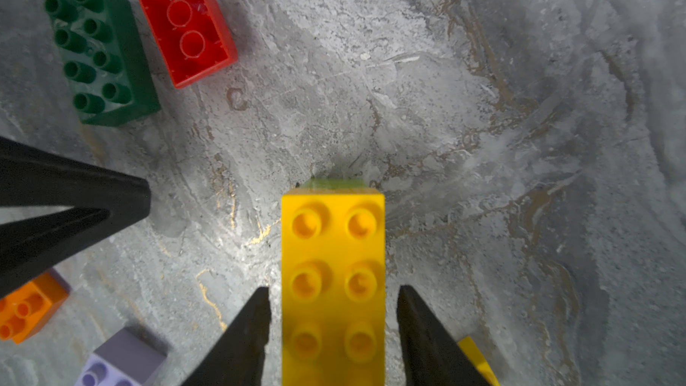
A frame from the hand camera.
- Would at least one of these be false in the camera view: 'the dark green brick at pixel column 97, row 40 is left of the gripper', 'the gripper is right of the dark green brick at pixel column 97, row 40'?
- No.
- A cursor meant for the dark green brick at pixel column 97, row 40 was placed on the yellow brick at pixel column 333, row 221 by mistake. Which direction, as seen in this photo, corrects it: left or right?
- Left.
